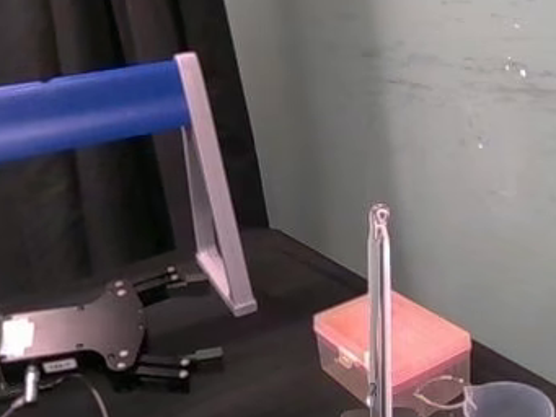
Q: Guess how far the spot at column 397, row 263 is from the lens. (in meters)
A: 1.202 m.
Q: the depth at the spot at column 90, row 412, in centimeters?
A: 58.6 cm.
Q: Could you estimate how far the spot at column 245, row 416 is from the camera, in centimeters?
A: 54.6 cm.
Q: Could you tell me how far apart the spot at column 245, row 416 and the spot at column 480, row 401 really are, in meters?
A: 0.209 m.
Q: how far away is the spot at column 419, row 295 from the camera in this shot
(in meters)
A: 1.163 m.
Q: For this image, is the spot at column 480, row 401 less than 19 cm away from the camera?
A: No.
